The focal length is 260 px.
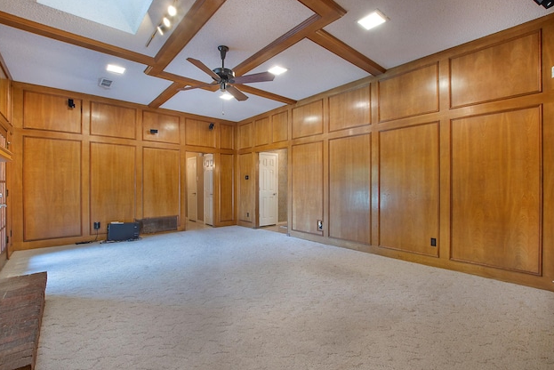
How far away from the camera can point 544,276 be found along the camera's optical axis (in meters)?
2.88

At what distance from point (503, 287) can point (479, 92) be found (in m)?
2.40

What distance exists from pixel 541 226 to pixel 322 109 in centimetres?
375

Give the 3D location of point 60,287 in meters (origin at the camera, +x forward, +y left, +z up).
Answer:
(2.99, 2.44, -1.16)

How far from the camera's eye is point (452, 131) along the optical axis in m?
3.57

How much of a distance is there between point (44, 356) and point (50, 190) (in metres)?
4.45

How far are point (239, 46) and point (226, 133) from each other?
4.29 m

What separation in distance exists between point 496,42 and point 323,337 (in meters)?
3.96

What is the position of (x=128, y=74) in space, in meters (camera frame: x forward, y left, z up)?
(4.41, 2.49, 1.85)

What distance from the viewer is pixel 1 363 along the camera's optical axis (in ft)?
4.67

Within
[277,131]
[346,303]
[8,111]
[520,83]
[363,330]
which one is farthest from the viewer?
[277,131]

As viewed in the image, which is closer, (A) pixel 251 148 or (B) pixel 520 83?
(B) pixel 520 83

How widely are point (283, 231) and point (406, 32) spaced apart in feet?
15.7

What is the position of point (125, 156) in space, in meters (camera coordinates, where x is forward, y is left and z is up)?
(5.96, 3.42, 0.63)

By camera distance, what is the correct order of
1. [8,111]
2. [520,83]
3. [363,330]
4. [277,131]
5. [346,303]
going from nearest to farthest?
[363,330] < [346,303] < [520,83] < [8,111] < [277,131]

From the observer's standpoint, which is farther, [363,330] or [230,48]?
[230,48]

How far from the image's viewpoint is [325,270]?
358 cm

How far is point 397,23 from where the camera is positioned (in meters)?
3.02

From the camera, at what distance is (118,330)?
213cm

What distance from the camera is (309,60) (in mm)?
3907

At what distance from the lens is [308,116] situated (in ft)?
18.6

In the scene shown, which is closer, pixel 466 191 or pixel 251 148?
pixel 466 191

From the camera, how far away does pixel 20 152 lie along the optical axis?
15.9ft
